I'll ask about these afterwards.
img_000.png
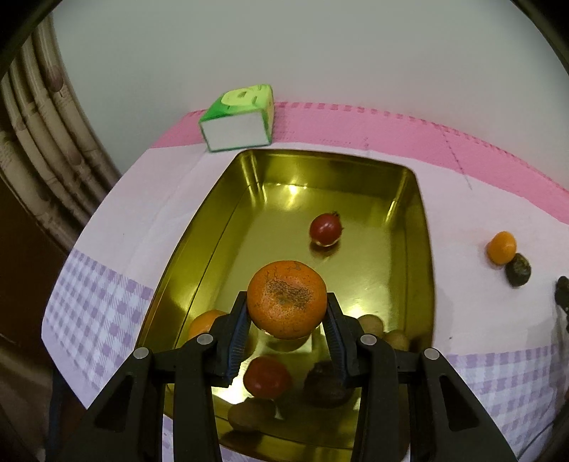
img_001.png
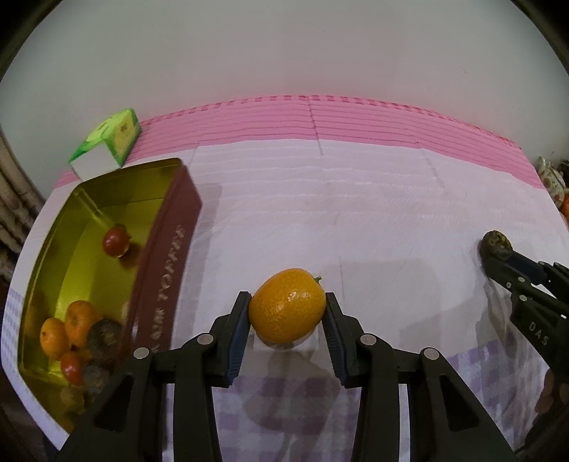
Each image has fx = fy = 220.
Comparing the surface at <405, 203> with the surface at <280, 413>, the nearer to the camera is the surface at <280, 413>.
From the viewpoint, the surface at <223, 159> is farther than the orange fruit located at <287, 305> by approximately 14cm.
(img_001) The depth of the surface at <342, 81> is 30cm.
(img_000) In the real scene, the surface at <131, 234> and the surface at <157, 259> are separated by 7cm, point to point.
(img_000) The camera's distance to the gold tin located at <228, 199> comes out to 21cm.
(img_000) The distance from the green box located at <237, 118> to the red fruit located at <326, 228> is 20cm.
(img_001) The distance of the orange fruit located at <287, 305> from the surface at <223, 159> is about 20cm.
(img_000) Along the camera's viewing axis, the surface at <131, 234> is 23cm out.
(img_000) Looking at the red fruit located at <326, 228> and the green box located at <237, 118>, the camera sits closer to the red fruit.
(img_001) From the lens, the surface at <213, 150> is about 25cm away.
